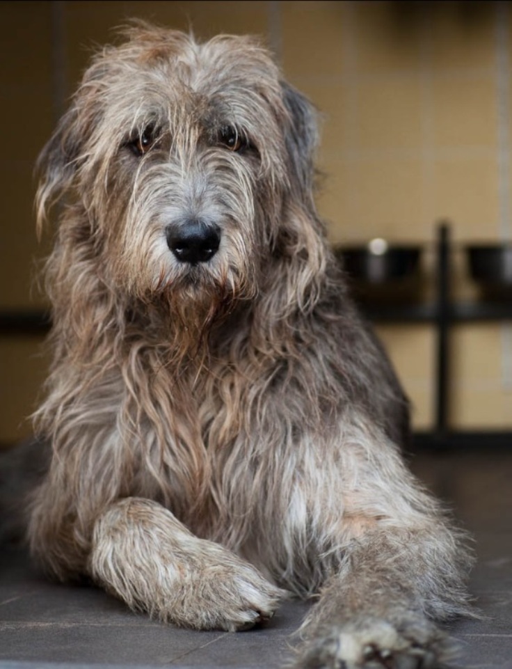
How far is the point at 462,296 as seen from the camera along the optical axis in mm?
7852

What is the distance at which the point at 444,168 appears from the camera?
7727mm

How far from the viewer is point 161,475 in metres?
3.31

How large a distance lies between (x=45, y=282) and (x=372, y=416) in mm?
1044

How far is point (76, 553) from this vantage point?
11.3 feet

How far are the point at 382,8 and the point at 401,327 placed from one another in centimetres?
206

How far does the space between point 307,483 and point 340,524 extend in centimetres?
16

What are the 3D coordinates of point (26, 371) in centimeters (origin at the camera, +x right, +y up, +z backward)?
(-153, -25, -794)

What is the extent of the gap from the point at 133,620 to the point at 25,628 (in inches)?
10.6

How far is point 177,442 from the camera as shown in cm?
331

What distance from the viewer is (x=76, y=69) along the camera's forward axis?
25.4 ft

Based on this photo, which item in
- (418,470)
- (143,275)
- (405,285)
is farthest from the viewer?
(405,285)

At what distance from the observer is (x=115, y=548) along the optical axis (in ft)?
10.3

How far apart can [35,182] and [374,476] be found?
516 centimetres

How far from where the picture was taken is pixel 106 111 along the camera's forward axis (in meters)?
3.36

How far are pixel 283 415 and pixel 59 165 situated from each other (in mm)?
1043

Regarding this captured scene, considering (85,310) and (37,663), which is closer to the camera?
(37,663)

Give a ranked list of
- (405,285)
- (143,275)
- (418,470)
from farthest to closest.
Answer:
1. (405,285)
2. (418,470)
3. (143,275)

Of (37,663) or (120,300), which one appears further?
(120,300)

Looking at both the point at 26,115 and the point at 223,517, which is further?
the point at 26,115

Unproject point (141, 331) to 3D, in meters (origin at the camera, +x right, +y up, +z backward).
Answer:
(-0.32, 0.01, -3.36)

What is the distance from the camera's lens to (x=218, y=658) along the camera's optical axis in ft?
8.48

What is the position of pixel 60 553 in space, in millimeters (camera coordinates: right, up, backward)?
(-577, -643, -3512)
